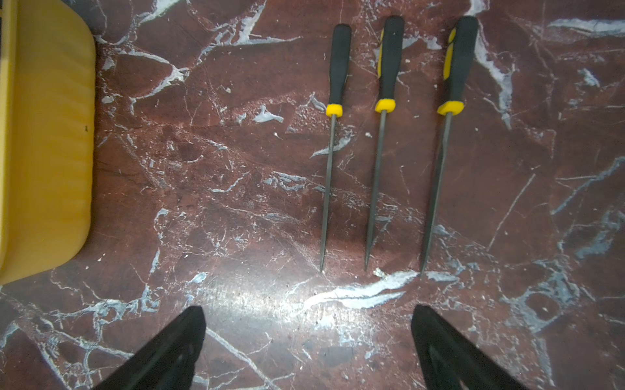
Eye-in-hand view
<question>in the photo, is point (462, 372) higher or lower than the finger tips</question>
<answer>Lower</answer>
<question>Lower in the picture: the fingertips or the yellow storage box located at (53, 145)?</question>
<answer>The fingertips</answer>
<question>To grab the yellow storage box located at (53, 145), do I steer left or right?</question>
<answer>Left</answer>
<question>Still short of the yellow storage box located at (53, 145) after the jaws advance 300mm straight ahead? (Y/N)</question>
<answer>N</answer>
